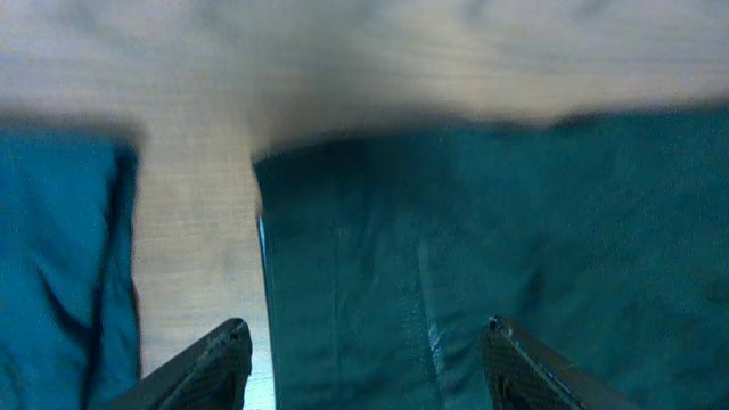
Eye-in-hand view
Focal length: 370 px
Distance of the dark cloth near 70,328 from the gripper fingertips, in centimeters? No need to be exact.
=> 19
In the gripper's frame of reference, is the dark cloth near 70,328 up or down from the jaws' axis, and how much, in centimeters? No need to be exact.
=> down by 7
